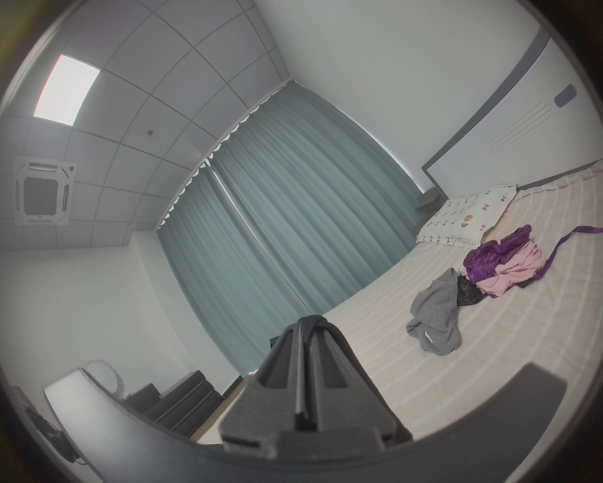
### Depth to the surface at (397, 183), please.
Somewhere near 1.46 m.

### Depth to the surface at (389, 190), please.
Somewhere near 1.48 m.

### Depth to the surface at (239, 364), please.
Somewhere near 1.98 m.

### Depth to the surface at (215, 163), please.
Somewhere near 1.98 m.

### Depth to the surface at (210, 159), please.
Somewhere near 2.00 m.

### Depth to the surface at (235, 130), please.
Somewhere near 1.89 m.

